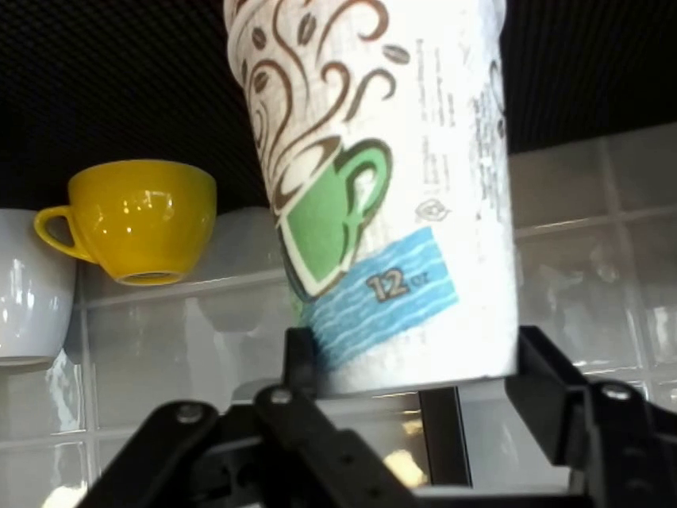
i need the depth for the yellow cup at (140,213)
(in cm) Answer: 34.3 cm
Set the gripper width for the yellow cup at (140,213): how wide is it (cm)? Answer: 8.8 cm
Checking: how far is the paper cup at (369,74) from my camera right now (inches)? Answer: 5.6 in
